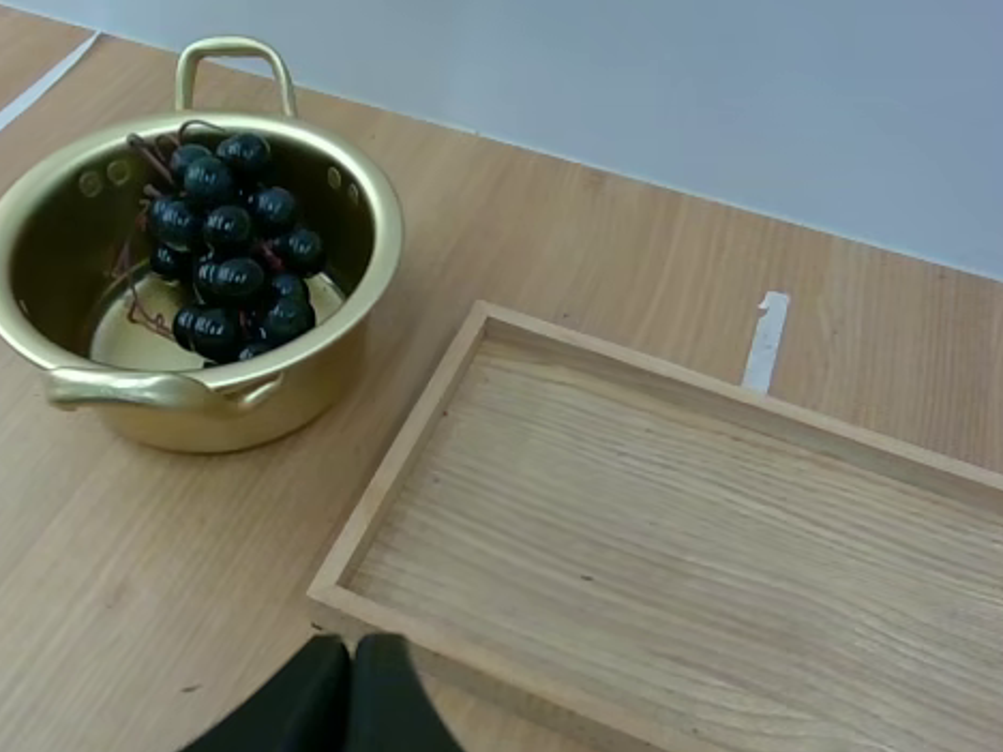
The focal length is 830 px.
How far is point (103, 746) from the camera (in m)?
0.282
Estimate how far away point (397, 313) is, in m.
0.402
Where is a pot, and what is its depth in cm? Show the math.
Position in the image: (50, 296)
Edge pixels: (95, 132), (315, 415)
Size in pixels = √((315 - 95)² + (415 - 132)²) = 358 px
Physical size ≈ 16.0 cm
Depth = focal length · physical size / size in pixels = 830 · 16.0 / 358 = 37.1 cm
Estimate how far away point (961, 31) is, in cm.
34.9
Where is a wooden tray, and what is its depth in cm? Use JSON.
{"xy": [802, 613], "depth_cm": 30.8}
